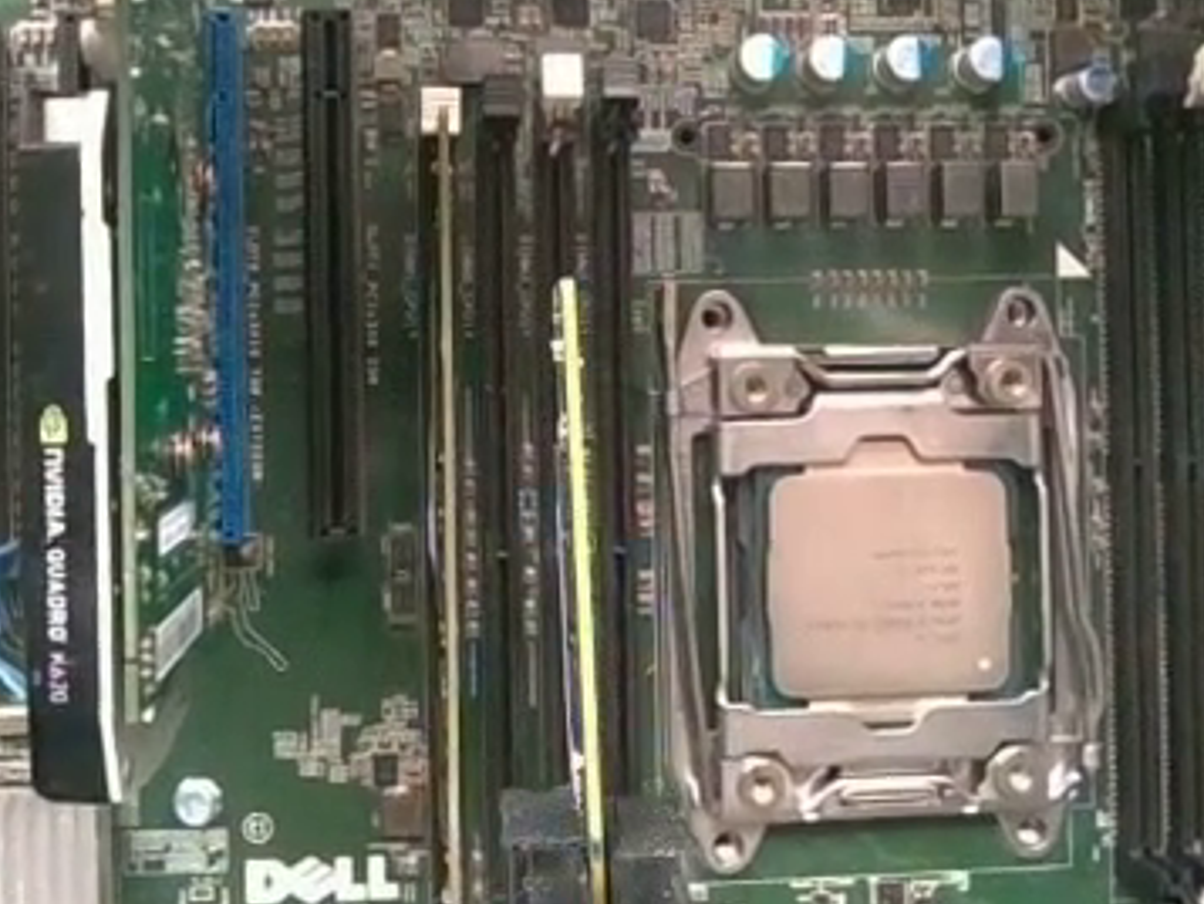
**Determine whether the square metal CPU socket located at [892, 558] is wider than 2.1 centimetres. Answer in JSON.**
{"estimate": true}

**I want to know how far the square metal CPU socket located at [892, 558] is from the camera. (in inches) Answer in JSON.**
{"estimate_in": 9.2}

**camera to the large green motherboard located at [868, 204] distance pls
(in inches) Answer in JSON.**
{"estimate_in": 9.4}

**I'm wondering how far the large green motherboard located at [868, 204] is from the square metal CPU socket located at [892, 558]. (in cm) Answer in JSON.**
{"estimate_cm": 6.3}

